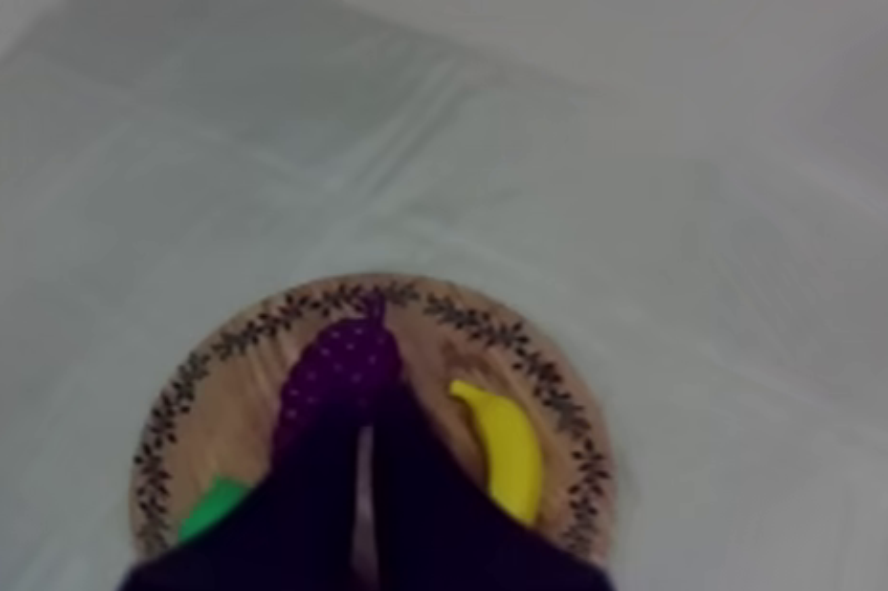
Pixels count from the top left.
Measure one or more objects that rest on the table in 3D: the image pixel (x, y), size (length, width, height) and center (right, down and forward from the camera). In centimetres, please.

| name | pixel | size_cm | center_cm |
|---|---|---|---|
| yellow object | [510, 440] | [10.7, 3.9, 4.0] | [3.8, 9.9, 46.9] |

